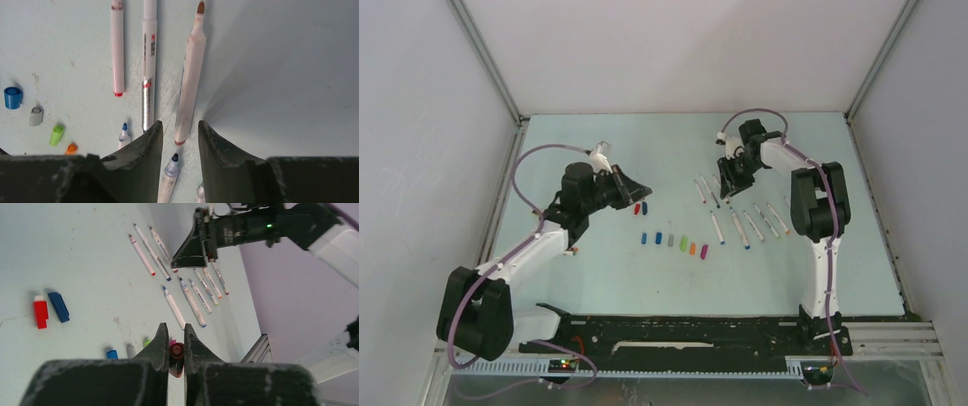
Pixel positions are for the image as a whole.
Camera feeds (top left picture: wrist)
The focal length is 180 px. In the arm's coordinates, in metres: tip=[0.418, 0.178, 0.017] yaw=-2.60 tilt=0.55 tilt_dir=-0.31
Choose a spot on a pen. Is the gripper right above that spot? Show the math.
Pen: at (190, 76)
Spot straight below the gripper: (180, 123)
Error right in the picture ≈ 0.009 m
Error up in the picture ≈ 0.041 m
Picture right, in the arm's axes = (cos(yaw), sin(yaw)) = (cos(-2.60), sin(-2.60)) = (-0.857, -0.516)
Picture up, in the arm's axes = (-sin(yaw), cos(yaw)) = (0.516, -0.857)
Move = error right × picture right + error up × picture up = 0.009 × (-0.857, -0.516) + 0.041 × (0.516, -0.857) = (0.013, -0.040) m
New position = tip + move = (0.418, 0.178) + (0.013, -0.040) = (0.431, 0.138) m
Length of the move = √(0.013² + (-0.040)²) = 0.042 m
Lined up (within 0.02 m)? 0.042 ≥ 0.02, so no
